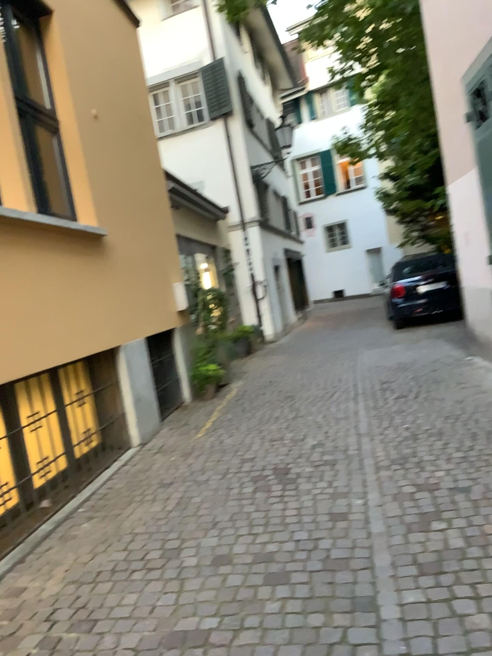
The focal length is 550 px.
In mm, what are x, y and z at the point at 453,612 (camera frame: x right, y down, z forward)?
(809, 1130, 2127)

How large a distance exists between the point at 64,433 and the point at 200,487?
1.13 meters

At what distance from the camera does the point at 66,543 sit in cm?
329

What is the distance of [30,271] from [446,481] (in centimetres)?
310

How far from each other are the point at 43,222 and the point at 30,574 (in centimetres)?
245

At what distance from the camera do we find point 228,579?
262cm

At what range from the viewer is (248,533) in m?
3.07

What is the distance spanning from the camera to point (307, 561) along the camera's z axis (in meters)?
2.68

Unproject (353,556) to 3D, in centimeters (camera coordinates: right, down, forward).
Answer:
(53, 114, 266)

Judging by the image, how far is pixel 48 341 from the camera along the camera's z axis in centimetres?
398

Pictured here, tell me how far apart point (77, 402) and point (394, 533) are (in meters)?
2.65

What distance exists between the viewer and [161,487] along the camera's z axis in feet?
13.2

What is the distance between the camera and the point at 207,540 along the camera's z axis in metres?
3.05

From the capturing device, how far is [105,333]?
497 cm

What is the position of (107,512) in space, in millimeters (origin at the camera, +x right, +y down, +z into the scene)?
(-919, 1284, 3678)

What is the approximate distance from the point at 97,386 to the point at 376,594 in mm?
3075

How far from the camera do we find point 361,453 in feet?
13.6
